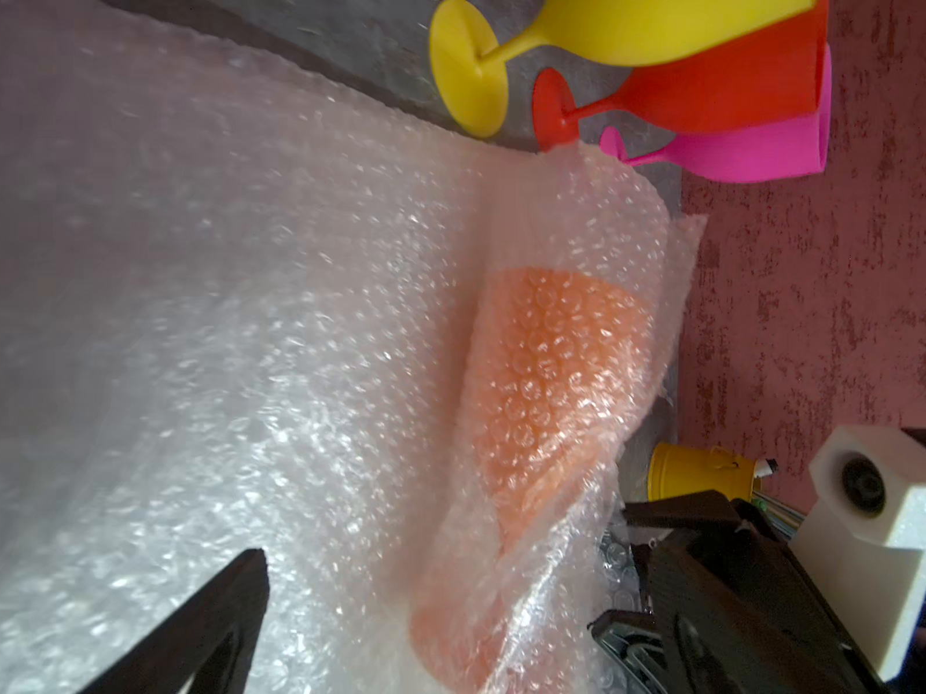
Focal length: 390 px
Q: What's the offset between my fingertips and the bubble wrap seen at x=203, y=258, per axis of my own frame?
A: For the jaws to reach the bubble wrap seen at x=203, y=258, they need to travel 8.3 centimetres to the left, 5.4 centimetres up and 6.3 centimetres forward.
